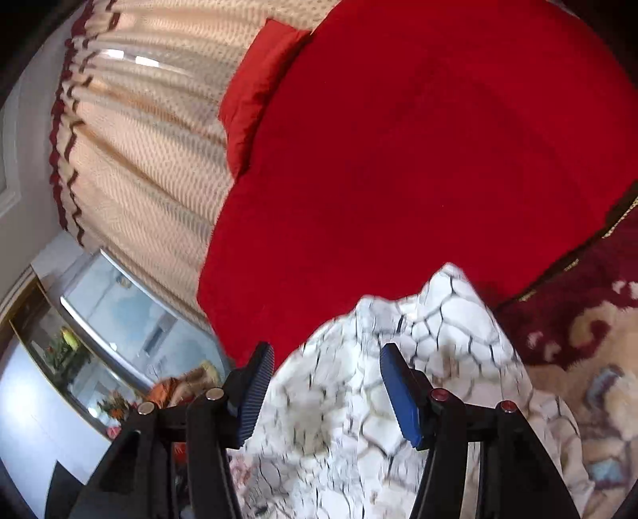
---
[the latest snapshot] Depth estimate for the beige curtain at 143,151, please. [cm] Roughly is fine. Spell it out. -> Seventy-two centimetres
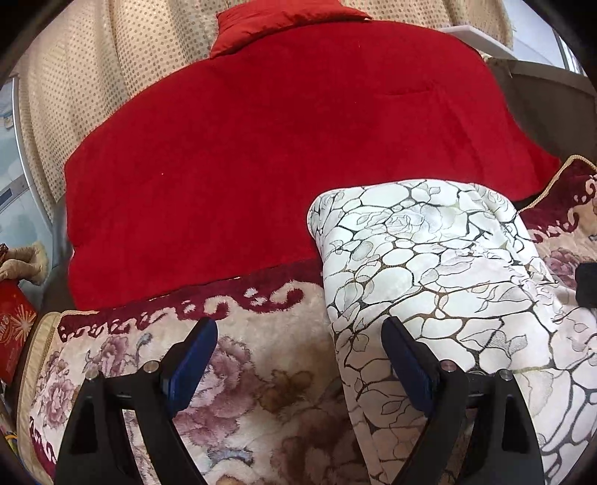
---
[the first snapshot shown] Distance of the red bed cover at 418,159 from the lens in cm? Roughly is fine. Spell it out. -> Twenty-five centimetres
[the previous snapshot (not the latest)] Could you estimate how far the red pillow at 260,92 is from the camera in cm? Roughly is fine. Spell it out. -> Thirty-seven centimetres
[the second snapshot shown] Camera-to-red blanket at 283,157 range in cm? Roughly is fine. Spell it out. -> Thirty-seven centimetres
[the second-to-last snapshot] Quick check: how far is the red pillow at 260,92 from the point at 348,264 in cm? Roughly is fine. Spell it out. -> Thirty-nine centimetres
